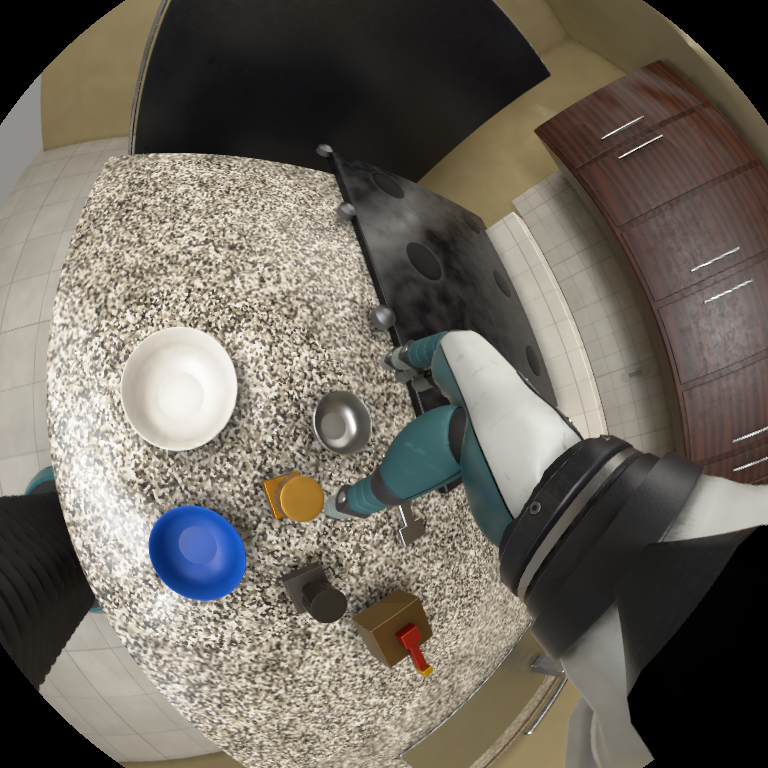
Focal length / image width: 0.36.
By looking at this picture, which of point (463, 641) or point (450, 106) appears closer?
point (463, 641)

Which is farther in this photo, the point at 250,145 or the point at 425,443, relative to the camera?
the point at 250,145

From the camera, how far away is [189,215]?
0.34 metres

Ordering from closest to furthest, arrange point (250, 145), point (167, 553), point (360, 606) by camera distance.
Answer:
point (167, 553)
point (360, 606)
point (250, 145)

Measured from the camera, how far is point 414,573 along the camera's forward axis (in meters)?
0.40

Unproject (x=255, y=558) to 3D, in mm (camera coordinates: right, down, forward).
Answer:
(-162, 220, 279)

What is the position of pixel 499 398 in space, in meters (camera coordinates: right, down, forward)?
(0.038, 0.005, 0.087)

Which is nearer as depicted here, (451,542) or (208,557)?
(208,557)

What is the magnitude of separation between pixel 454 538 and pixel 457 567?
66mm

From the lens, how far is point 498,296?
2.841ft

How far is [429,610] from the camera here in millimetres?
393

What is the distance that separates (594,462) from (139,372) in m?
0.38

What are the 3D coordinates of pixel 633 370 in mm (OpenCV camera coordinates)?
(1629, -88, 1308)

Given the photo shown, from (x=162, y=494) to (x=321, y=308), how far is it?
0.37m

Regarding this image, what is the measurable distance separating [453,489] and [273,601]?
38.1cm

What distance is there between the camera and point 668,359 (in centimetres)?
80.9

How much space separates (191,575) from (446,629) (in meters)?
0.48

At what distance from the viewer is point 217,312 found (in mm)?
340

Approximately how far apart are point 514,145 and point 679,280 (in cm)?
177.0

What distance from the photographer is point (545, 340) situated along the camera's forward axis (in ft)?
3.13

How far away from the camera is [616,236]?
887 millimetres

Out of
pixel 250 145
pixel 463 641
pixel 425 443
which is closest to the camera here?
pixel 425 443

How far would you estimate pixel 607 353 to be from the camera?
144.6 centimetres
